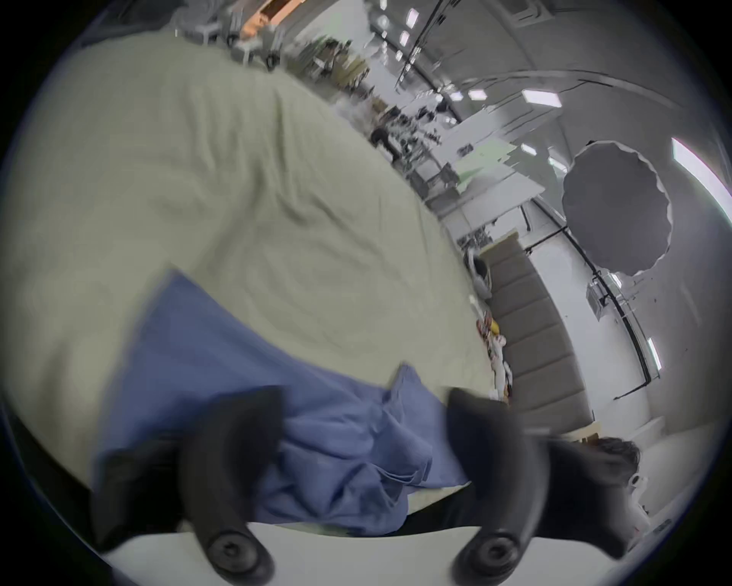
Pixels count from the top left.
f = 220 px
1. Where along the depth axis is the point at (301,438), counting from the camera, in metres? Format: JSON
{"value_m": 0.134}
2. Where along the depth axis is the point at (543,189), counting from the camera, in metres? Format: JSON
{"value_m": 1.946}
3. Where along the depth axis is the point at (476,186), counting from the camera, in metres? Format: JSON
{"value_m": 3.206}
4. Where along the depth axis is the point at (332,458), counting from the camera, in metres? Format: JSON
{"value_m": 0.142}
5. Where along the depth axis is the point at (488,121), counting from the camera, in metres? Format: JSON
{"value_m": 3.888}
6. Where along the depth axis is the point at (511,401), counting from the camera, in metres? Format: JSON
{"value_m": 0.720}
